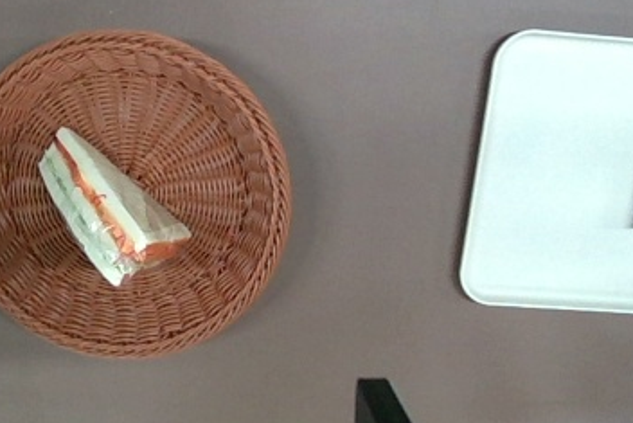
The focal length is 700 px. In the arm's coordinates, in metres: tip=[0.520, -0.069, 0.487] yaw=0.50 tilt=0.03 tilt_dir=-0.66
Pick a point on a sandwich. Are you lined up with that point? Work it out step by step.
Sandwich: pixel (110, 209)
Going straight down, the gripper lands at: (221, 120)
Gap right in the image ~ -0.088 m
Gap up in the image ~ -0.059 m
Image right, in the arm's axes = (cos(yaw), sin(yaw)) = (cos(0.50), sin(0.50)) = (0.878, 0.479)
Image up, in the arm's axes = (-sin(yaw), cos(yaw)) = (-0.479, 0.878)
Move = gap right * image right + gap up * image up = -0.088 * (0.878, 0.479) + (-0.059) * (-0.479, 0.878) = (-0.049, -0.094) m
Goal = tip + move = (0.520, -0.069) + (-0.049, -0.094) = (0.471, -0.163) m
Length of the move = sqrt((-0.049)**2 + (-0.094)**2) = 0.106 m
Lined up (within 0.02 m)? 0.106 >= 0.02, so no
